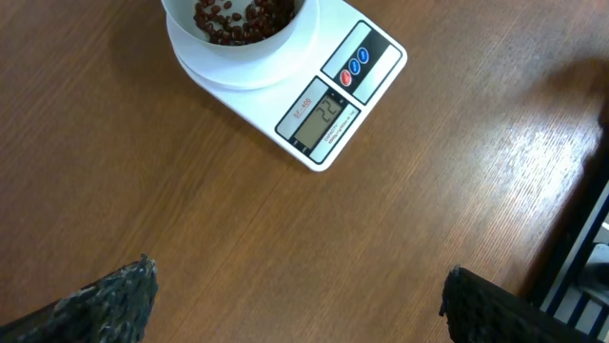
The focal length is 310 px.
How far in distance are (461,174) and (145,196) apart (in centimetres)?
31.4

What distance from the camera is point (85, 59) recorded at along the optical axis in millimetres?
323

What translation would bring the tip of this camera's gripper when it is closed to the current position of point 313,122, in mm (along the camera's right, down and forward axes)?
(9, -81, 199)

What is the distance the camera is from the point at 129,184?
305 millimetres

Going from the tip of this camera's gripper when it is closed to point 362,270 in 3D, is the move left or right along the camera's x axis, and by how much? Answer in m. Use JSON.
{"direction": "right", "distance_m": 0.055}

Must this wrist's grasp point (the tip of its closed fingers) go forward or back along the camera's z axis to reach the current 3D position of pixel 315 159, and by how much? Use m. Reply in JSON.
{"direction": "forward", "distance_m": 0.197}

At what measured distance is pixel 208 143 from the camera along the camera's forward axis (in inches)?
12.23

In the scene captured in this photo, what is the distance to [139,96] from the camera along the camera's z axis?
31.7 centimetres

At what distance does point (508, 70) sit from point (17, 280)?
0.53 m

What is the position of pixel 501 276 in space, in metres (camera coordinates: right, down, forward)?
(0.189, 0.100, 0.294)

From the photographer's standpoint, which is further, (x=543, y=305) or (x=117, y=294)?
(x=543, y=305)

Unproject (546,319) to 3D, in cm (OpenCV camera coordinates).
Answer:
(5.0, 3.1, 6.4)

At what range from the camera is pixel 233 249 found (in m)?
0.30

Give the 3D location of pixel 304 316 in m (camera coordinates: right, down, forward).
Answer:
(0.000, 0.135, 0.289)

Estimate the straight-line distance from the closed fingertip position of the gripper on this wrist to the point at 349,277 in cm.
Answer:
21.4

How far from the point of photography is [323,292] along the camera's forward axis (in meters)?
0.29

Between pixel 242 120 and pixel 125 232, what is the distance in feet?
0.52

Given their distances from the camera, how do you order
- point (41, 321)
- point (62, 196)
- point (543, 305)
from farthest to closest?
1. point (62, 196)
2. point (543, 305)
3. point (41, 321)

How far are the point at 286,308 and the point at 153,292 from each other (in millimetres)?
217

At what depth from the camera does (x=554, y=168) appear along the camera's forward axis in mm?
308

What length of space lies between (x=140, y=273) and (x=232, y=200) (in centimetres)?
21.8

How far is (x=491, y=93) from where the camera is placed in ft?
1.04

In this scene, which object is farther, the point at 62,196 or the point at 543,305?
the point at 62,196

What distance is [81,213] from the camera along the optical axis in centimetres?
30.1

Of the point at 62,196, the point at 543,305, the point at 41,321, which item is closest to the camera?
the point at 41,321

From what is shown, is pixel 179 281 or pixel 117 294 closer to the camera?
pixel 117 294

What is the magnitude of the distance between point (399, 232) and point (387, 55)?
0.17 metres
